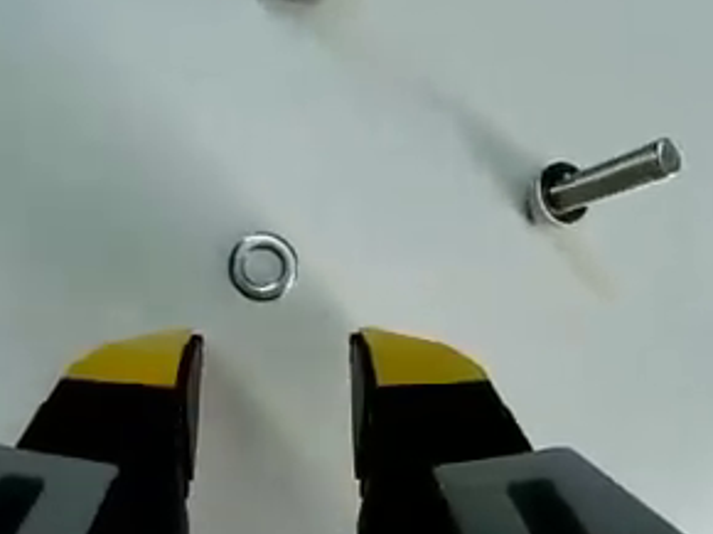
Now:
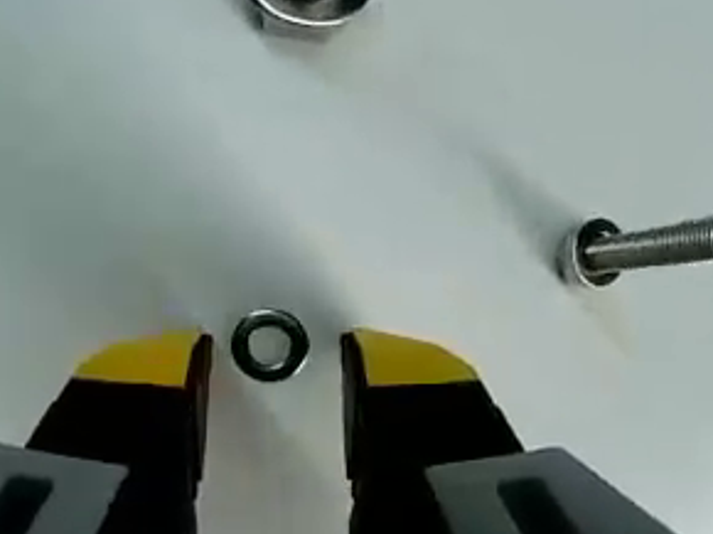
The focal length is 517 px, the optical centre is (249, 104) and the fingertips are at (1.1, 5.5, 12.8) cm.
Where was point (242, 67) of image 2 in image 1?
[241, 30]
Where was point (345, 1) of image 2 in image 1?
out of view
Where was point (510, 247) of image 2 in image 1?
[481, 194]
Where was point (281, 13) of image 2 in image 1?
out of view
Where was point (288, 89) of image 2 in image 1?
[282, 49]
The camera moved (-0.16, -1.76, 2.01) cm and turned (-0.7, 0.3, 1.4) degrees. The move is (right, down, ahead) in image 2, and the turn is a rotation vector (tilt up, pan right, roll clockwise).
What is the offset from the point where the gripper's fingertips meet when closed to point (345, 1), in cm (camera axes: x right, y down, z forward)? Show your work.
Match in image 1: out of view, so can't triangulate
Estimated depth ≈ 14.0 cm
Right of the camera = (x - centre x) · depth / focal length = (345 - 249) · 14.0 / 517 = 2.6 cm
Down from the camera = (y - centre y) · depth / focal length = (1 - 104) · 14.0 / 517 = -2.8 cm
From the fingertips = (right, down, depth) - fingertips = (2.6, -2.8, 14.0) - (1.1, 5.5, 12.8) = (1.5, -8.3, 1.2) cm
Between the fingers? no
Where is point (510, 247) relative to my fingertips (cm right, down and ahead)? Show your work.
Match in image 1: (481, 194)
Lens distortion: too large to triangulate
Estimated depth ≈ 13.5 cm
Right of the camera ≈ 7.7 cm
Down from the camera ≈ 4.2 cm
From the fingertips = (right, down, depth) - fingertips = (7.7, 4.2, 13.5) - (1.1, 5.5, 12.8) = (6.6, -1.3, 0.7) cm
Between the fingers? no
